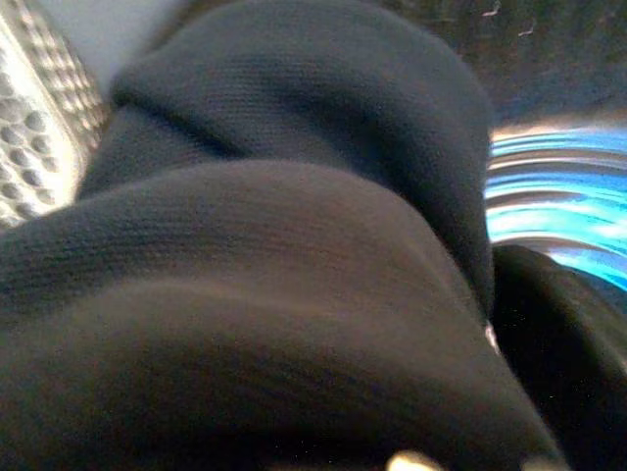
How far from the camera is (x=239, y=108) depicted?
0.062 meters

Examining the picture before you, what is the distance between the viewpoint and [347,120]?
0.065m

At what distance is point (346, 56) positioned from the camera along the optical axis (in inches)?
2.52

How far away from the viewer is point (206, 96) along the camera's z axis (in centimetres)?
6.2

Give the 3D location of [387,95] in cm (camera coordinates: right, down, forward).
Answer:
(1.2, -2.2, 6.3)

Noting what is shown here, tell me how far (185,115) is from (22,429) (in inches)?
1.95

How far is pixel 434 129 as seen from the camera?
0.066 metres

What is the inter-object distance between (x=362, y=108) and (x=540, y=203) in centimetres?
54.1

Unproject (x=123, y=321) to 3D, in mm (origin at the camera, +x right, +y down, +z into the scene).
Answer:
(-27, 13, 56)

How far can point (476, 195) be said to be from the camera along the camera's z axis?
7.1 centimetres

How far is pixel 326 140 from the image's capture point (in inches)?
2.61

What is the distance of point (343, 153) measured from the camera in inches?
2.64

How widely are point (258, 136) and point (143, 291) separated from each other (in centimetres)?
2.9

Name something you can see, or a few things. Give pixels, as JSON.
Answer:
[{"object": "black garment", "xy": [294, 245]}]
